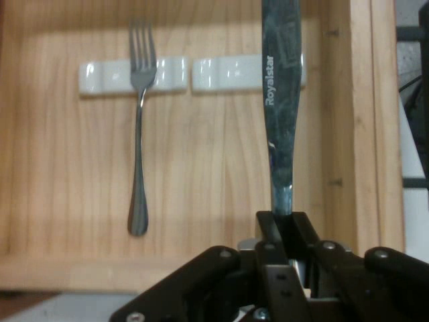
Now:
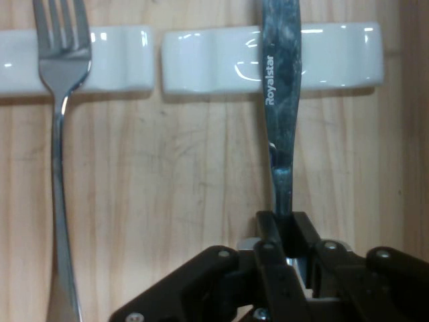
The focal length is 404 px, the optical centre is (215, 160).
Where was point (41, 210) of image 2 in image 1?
[128, 152]
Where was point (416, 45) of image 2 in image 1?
[329, 63]
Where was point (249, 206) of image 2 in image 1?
[237, 151]
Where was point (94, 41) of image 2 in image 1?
[158, 65]
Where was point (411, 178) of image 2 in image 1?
[326, 135]
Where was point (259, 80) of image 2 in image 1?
[242, 83]
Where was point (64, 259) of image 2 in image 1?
[139, 177]
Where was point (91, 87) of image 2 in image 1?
[156, 88]
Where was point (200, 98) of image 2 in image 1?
[211, 93]
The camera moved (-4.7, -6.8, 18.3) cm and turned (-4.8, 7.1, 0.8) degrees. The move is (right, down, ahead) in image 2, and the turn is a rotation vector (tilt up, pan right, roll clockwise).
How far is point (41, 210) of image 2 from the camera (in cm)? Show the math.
Match in image 1: (128, 152)
Lens distortion: small
Without the rotation = (128, 152) rotated by (4.8, -7.1, -0.8) degrees = (73, 119)
Parallax in y = 119 - 210 = -91 px
Pixels from centre = 119 - 160 = -41 px
Depth = (focal length · move down - pixels from centre · move ahead) / parallax = (404 · (-6.8) - (-41) · 18.3) / (-91) = (-2747.2 - (-750.3)) / (-91) = -1996.9 / (-91) = 21.9 cm
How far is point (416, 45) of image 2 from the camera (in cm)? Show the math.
Match in image 1: (329, 63)
Lens distortion: small
Without the rotation = (329, 63) rotated by (4.8, -7.1, -0.8) degrees = (277, 28)
Parallax in x = 277 - 416 = -139 px
Pixels from centre = 277 - 215 = 62 px
Depth = (focal length · move right - pixels from centre · move ahead) / parallax = (404 · (-4.7) - 62 · 18.3) / (-139) = (-1898.8 - 1134.6) / (-139) = -3033.4 / (-139) = 21.8 cm
